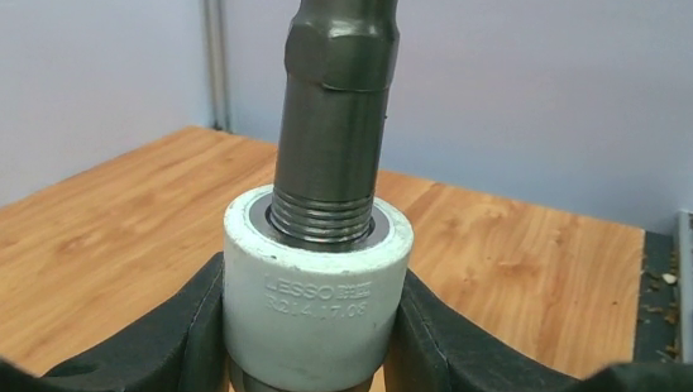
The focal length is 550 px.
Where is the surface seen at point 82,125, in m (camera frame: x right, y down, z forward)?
(-0.368, -0.098, 0.744)

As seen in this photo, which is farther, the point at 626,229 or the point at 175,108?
the point at 175,108

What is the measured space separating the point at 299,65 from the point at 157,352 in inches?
1.95

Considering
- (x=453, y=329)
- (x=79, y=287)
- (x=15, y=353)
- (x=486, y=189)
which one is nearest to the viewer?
(x=453, y=329)

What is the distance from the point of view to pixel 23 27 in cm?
63.7

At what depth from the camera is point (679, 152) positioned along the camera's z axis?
68.4cm

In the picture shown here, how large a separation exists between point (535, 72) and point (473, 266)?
11.64 inches

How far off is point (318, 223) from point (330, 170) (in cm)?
1.0

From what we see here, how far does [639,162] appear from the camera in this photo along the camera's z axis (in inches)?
27.94

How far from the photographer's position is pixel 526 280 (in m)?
0.562

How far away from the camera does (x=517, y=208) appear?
703mm

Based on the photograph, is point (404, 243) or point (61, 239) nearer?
point (404, 243)

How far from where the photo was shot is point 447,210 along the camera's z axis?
0.688m

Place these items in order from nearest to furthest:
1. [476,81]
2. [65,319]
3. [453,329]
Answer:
[453,329] → [65,319] → [476,81]

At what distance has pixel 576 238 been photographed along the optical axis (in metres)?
0.639

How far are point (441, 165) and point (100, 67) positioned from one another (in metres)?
0.513

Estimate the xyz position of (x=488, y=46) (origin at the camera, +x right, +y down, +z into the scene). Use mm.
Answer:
(189, -200, 735)

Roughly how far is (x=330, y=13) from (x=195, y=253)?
536 millimetres

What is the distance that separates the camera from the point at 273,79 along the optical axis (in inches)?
36.05

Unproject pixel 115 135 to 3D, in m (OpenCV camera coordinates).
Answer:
(-0.345, -0.090, 0.801)

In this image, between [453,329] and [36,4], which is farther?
[36,4]

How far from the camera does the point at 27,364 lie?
1.413 feet

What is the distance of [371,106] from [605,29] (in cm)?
67.8
